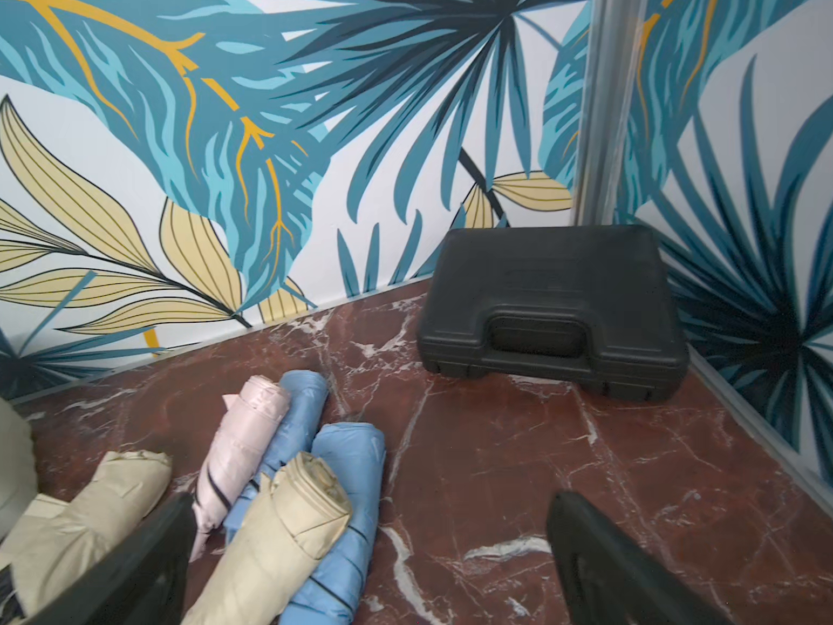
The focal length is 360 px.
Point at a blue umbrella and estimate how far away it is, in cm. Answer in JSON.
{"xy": [348, 445], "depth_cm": 34.0}
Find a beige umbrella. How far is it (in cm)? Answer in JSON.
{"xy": [298, 516], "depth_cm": 27.3}
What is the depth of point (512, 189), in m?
0.504
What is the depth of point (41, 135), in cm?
39.9
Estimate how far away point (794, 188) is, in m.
0.272
